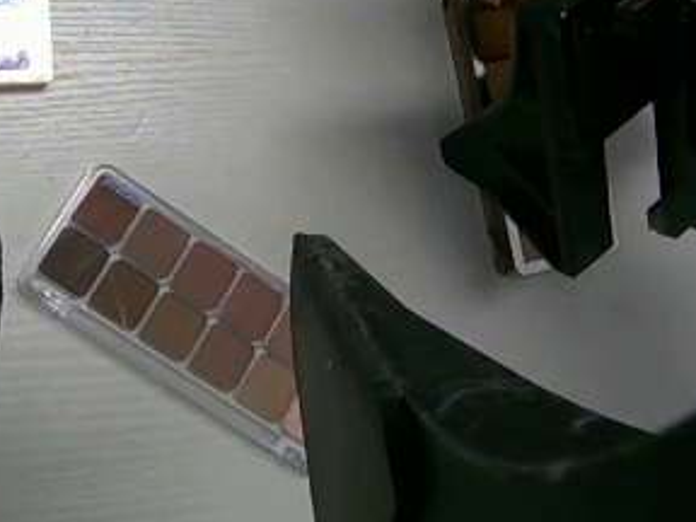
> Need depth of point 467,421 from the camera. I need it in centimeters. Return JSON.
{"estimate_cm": 8.0}
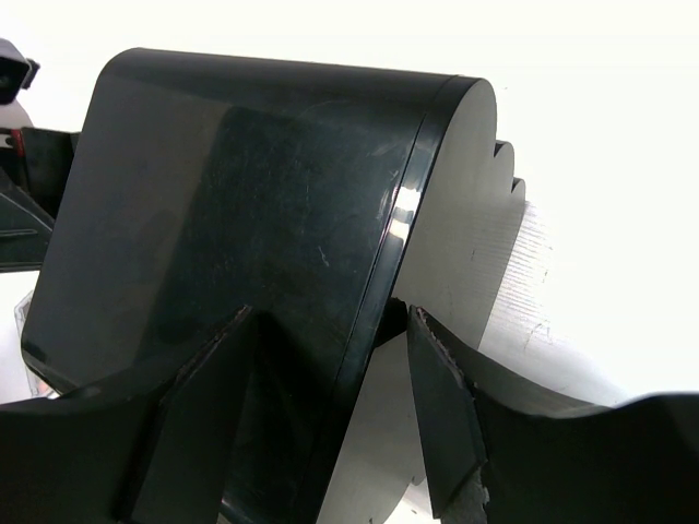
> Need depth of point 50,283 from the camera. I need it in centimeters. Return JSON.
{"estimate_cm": 20.7}
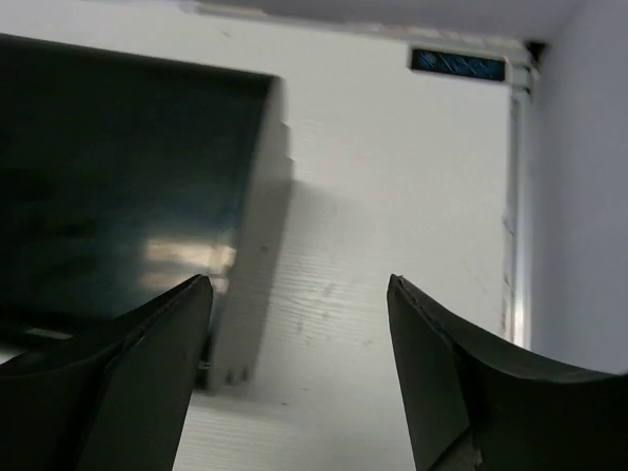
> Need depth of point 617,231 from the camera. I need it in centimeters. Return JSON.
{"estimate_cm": 33.0}
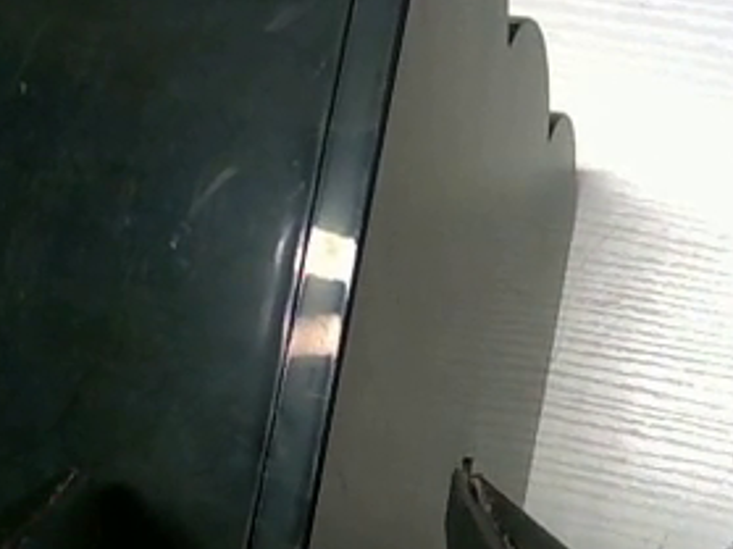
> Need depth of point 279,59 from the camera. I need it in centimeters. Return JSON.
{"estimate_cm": 15.1}
